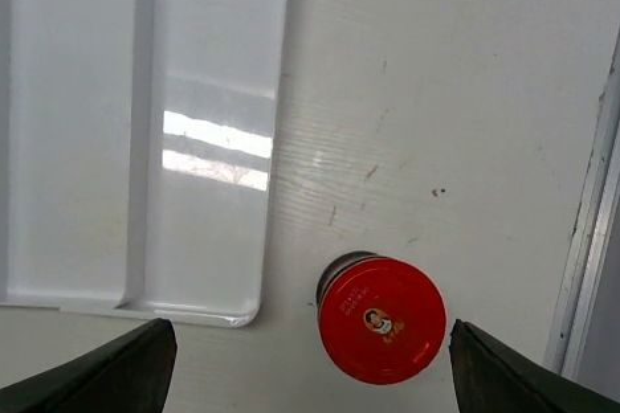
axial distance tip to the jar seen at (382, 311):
7 cm
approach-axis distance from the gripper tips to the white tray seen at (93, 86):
26 cm
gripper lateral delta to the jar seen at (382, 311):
Right: 3 cm
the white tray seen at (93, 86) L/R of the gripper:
Left
